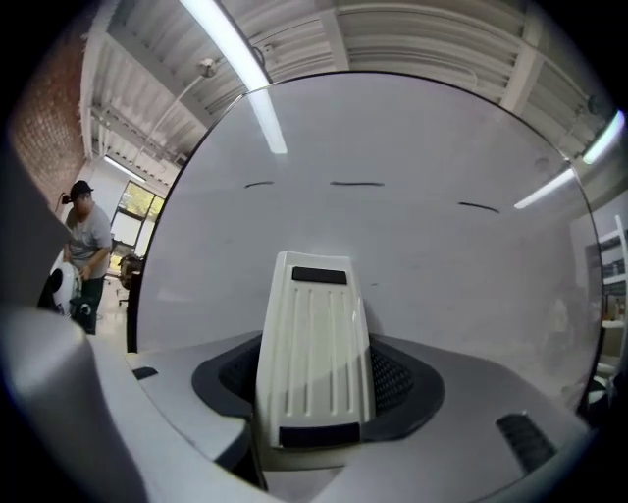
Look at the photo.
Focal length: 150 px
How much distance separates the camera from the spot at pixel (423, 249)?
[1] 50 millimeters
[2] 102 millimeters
2
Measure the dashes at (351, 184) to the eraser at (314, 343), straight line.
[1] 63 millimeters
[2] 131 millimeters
2
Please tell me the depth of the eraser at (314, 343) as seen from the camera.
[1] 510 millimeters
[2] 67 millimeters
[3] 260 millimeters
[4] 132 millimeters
2
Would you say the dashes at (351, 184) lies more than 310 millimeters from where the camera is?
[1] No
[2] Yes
1
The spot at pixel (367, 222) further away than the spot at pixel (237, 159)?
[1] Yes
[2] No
2
